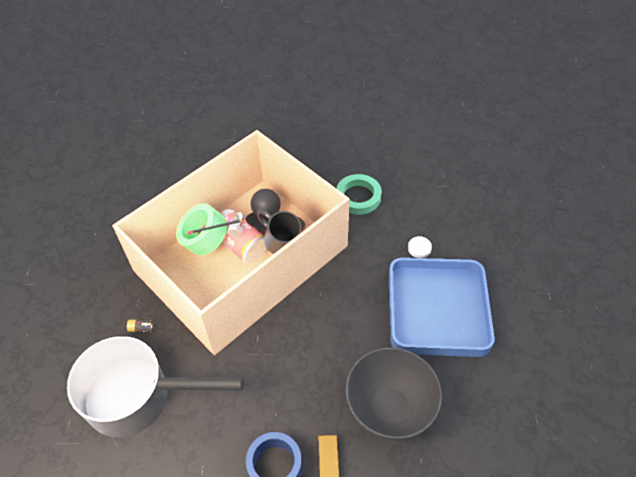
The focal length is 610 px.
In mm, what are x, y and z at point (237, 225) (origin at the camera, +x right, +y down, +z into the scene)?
(-179, -30, 1329)

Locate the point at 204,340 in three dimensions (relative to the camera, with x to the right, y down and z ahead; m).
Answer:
(-0.235, 0.210, 1.245)

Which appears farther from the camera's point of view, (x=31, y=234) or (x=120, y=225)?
(x=31, y=234)

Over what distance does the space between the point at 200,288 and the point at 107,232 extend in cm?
29.7

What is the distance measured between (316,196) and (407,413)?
512 millimetres

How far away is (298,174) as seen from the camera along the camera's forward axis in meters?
1.380

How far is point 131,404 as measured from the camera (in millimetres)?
1193

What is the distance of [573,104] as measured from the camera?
5.582 ft

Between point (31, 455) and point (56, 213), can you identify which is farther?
point (56, 213)

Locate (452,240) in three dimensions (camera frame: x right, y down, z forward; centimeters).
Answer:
(31.5, 0.6, 142.7)

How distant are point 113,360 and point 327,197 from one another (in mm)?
568

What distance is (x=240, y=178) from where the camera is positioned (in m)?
1.472

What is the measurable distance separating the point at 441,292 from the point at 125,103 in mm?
1051

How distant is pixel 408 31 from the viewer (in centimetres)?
192.1

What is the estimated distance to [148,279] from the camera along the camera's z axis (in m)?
1.314

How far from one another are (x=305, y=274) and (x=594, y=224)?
0.700 m

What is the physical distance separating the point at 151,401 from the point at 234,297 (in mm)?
247

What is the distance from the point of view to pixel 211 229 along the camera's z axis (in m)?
1.304

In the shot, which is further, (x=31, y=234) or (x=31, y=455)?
(x=31, y=234)

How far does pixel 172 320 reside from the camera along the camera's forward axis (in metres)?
1.310

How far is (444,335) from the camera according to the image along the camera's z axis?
1277 mm
